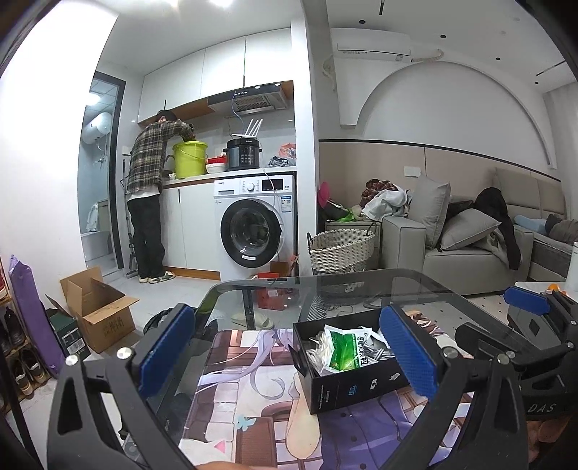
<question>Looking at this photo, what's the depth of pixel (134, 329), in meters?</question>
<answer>0.979</answer>
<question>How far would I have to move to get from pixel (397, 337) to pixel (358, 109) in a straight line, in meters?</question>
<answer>2.120</answer>
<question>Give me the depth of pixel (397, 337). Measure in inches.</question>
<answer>3.5</answer>
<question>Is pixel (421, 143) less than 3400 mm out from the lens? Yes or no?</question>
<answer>Yes.</answer>
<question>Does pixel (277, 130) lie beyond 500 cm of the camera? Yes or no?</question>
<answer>No.</answer>
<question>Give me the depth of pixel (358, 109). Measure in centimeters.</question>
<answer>170.1</answer>
